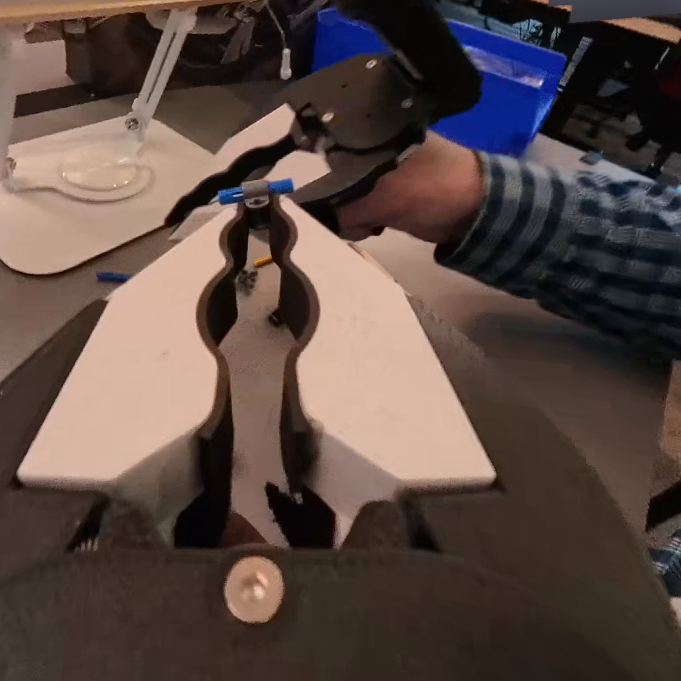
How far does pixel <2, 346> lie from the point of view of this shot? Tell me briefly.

The distance between the lens and pixel <2, 346> is 9.8 inches.

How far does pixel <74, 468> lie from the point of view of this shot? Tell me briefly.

The distance between the lens and pixel <74, 468> is 2.5 inches.

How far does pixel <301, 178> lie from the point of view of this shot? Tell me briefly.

The distance between the lens and pixel <301, 178> is 9.7 inches.

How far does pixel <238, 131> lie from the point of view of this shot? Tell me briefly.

The distance between the lens and pixel <238, 131> is 10.6 inches.

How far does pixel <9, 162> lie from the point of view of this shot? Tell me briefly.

The distance between the lens and pixel <9, 162> is 12.2 inches.

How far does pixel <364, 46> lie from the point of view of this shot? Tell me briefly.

The distance between the lens and pixel <364, 46> is 21.3 inches.

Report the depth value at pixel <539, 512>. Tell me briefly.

From where the picture was taken, pixel <539, 512> is about 2.7 inches away.

